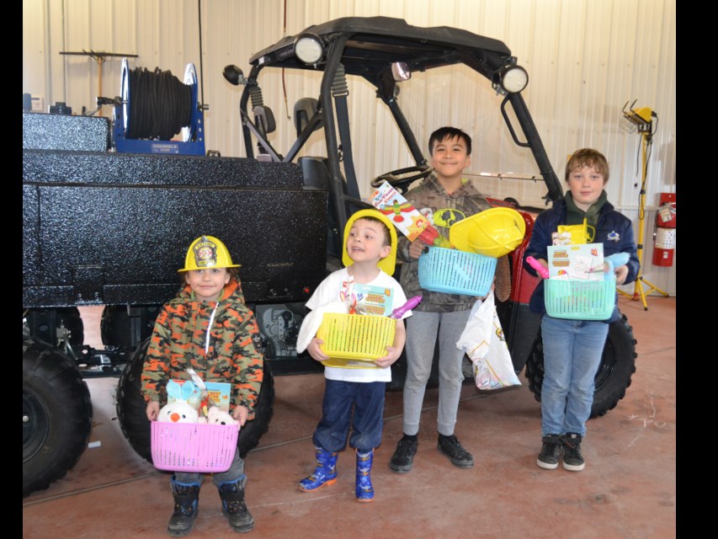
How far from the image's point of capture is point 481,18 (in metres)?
8.91

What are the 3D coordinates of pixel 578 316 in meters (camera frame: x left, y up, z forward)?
(-1.07, -0.23, 3.38)

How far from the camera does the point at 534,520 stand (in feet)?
10.3

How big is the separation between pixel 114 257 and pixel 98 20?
6133 millimetres

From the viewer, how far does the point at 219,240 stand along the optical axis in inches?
124

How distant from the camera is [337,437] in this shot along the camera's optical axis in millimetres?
3294

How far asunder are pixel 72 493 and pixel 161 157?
5.37 ft

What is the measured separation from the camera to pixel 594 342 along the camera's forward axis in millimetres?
3576

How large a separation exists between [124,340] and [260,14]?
18.1ft

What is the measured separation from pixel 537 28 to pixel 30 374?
311 inches

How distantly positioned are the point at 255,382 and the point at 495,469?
4.96ft

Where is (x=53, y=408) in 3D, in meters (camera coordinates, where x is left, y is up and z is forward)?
(1.39, -0.63, 3.14)

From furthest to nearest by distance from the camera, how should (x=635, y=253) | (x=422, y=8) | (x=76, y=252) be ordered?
(x=422, y=8) → (x=635, y=253) → (x=76, y=252)

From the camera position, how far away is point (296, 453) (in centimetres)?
381

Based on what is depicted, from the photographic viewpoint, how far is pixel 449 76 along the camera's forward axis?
8.74 meters

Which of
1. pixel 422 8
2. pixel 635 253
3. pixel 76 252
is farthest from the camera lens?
pixel 422 8

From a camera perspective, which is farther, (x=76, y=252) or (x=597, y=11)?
(x=597, y=11)

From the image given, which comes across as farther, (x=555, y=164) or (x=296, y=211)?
(x=555, y=164)

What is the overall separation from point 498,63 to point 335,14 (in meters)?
5.40

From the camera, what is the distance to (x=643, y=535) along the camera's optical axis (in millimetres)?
3033

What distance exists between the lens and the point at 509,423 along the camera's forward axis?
440 centimetres

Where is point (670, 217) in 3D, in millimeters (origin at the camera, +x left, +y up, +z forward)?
(-4014, 667, 8971)

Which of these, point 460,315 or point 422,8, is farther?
point 422,8
